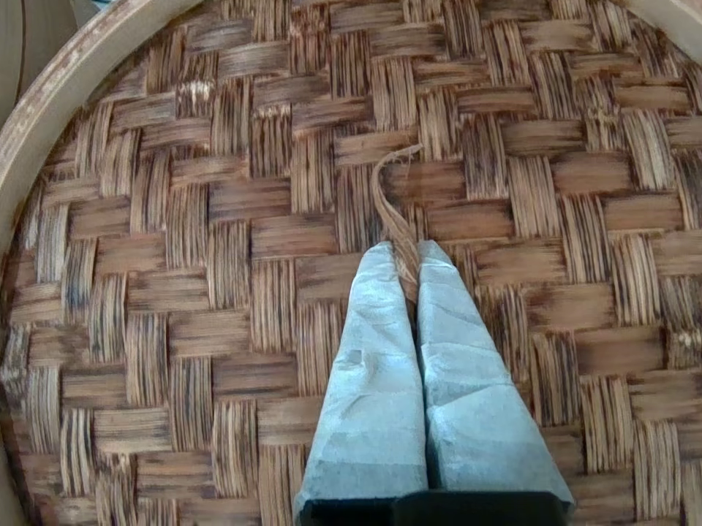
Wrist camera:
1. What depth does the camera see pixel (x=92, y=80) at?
16.4 cm.
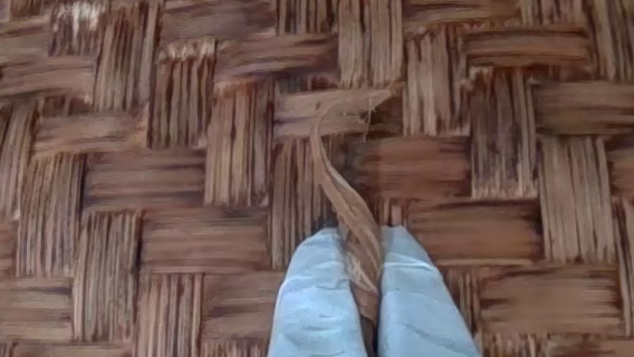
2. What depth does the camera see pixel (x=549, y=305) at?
14.7 cm.
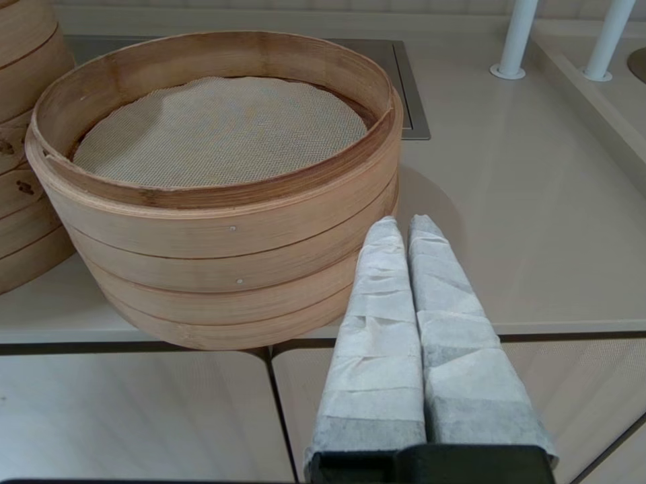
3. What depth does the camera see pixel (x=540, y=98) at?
63.4 cm.
